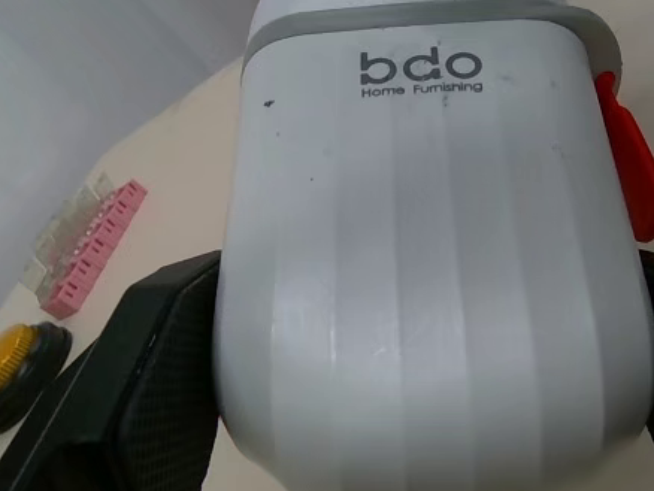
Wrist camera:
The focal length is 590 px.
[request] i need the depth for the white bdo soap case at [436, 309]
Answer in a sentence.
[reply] That's 0.071 m.
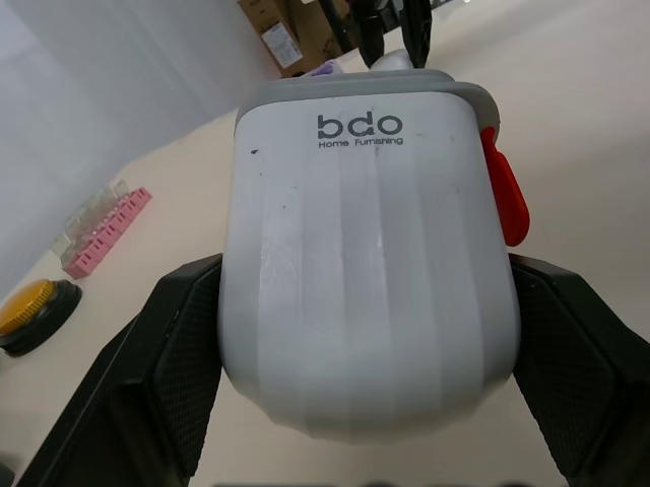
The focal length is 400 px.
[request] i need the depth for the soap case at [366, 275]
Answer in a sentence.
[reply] That's 0.073 m.
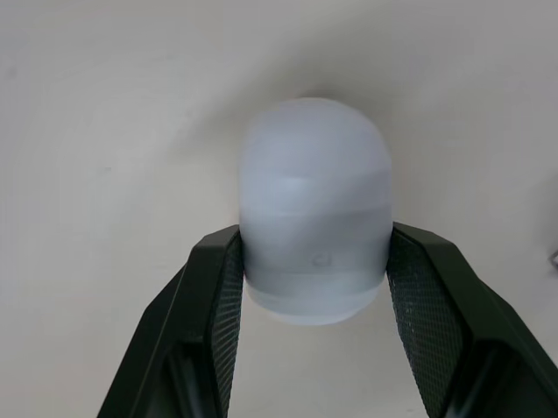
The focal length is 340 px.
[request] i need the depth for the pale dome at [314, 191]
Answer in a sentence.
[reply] That's 0.077 m.
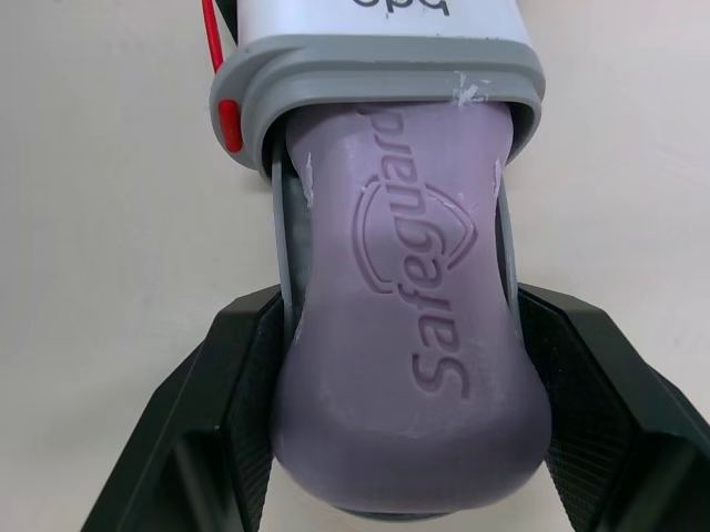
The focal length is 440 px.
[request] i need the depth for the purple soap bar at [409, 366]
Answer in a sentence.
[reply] That's 0.069 m.
